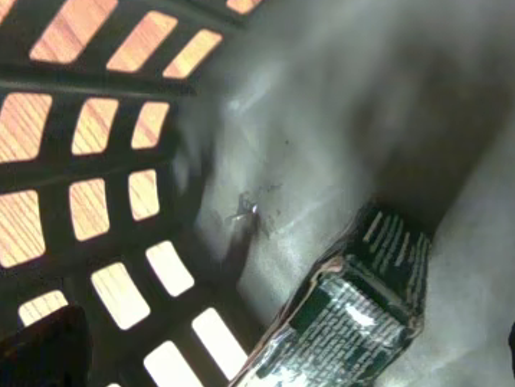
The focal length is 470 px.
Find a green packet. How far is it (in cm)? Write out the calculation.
Location: (348, 321)
Edges: (284, 306), (377, 375)
Apparent span = sqrt((377 - 284)**2 + (375 - 306)**2) = 116 px
Real span ~ 2.5 cm
Depth = focal length * real span / apparent span = 470 * 2.5 / 116 = 10.1 cm
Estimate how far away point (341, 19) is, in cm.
15.8
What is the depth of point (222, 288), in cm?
17.8
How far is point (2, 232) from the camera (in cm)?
12.2
